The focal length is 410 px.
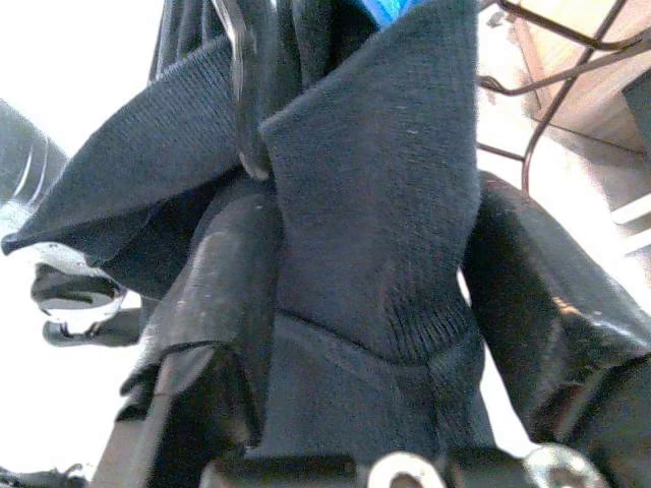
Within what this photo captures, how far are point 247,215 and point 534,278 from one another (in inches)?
2.12

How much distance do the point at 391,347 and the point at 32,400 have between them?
77.3 centimetres

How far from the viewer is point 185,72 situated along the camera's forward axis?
8.9 cm

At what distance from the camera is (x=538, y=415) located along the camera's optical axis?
6.3 cm

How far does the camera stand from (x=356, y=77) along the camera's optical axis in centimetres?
6.5

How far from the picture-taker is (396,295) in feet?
0.256

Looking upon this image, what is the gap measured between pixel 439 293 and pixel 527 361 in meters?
0.019

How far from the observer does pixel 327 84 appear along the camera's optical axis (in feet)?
0.219

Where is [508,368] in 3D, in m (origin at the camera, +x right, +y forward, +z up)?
(0.029, 0.067, -0.021)

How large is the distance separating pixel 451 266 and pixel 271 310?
3.3 centimetres

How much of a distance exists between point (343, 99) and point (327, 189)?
0.062 feet

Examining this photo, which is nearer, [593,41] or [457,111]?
[457,111]

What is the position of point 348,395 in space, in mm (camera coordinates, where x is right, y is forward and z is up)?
(5, 99, -38)

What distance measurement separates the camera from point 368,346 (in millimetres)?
90

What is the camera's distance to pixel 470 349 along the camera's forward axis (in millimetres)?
79

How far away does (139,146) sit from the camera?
0.336 ft

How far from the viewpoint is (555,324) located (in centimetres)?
5.8

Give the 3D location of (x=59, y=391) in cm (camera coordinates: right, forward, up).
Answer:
(-43.5, 65.7, -24.5)

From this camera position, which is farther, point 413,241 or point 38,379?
point 38,379

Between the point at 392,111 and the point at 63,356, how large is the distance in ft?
2.601
